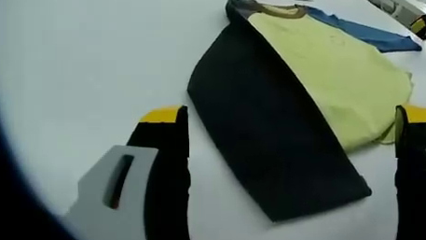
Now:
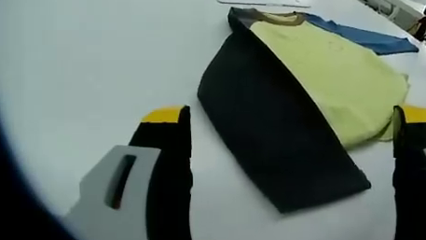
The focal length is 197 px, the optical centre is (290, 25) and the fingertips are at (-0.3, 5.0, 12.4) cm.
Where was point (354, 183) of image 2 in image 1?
[354, 189]
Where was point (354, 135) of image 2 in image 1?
[356, 138]
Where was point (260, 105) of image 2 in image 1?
[255, 101]
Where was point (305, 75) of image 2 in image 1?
[305, 70]
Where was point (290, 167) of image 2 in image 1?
[285, 171]
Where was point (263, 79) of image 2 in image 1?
[260, 73]
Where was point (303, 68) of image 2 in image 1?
[303, 63]
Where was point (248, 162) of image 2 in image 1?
[239, 164]
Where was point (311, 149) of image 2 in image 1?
[309, 152]
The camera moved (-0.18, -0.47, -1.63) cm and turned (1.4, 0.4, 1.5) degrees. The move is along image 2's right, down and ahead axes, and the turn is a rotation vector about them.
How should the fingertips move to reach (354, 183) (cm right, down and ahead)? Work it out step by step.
Same point in image 1: (354, 189)
Lens distortion: too large to triangulate
Depth by eye ≈ 13.5 cm
Right of the camera ≈ 6.1 cm
Down from the camera ≈ 15.1 cm
Offset = (right, down, depth) - fingertips = (6.1, 15.1, 13.5) - (-0.3, 5.0, 12.4) = (6.4, 10.1, 1.1) cm
If I closed now, would that point be between the fingertips? no
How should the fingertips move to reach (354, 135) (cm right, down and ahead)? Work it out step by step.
Same point in image 1: (356, 138)
Lens distortion: too large to triangulate
Depth by eye ≈ 18.9 cm
Right of the camera ≈ 7.3 cm
Down from the camera ≈ 12.5 cm
Offset = (right, down, depth) - fingertips = (7.3, 12.5, 18.9) - (-0.3, 5.0, 12.4) = (7.6, 7.5, 6.5) cm
If I closed now, would that point be between the fingertips? no
